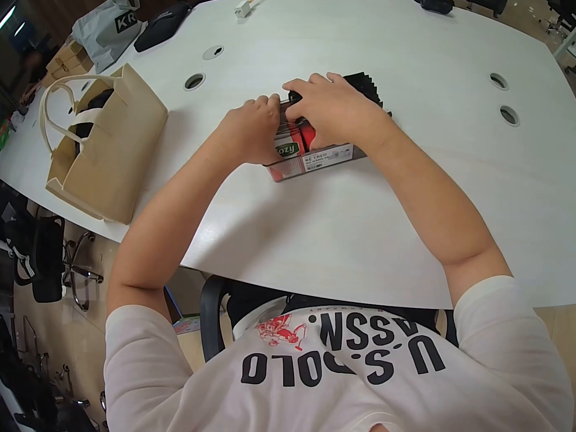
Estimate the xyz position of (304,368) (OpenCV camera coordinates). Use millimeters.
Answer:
(12, 178, 259)

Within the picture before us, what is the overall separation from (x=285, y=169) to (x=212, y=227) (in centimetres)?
16.1

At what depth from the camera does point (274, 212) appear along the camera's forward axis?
0.428 metres

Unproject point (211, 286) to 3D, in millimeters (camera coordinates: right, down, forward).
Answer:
(-178, 158, 551)

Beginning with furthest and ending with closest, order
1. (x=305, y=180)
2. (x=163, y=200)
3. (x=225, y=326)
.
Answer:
1. (x=225, y=326)
2. (x=305, y=180)
3. (x=163, y=200)

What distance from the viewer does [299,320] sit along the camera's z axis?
1.241 ft

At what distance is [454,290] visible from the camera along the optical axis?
28.3 cm

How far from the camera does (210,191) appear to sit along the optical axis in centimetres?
30.5

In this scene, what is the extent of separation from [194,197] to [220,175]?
41 millimetres

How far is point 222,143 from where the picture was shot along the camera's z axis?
28.9 centimetres

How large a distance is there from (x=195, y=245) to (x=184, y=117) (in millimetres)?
332

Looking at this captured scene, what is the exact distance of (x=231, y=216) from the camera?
434 mm

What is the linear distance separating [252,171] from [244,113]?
0.470 feet

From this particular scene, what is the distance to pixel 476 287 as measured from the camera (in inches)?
9.19

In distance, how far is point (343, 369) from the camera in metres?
0.236

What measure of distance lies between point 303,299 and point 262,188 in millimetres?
217

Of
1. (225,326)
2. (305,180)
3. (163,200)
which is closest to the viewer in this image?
(163,200)

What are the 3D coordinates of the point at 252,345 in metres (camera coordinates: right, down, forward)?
(-0.057, 0.181, 0.325)

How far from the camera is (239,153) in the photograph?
29.8cm

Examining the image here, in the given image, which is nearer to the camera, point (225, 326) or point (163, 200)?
point (163, 200)

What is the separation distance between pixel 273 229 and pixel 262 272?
7.3cm
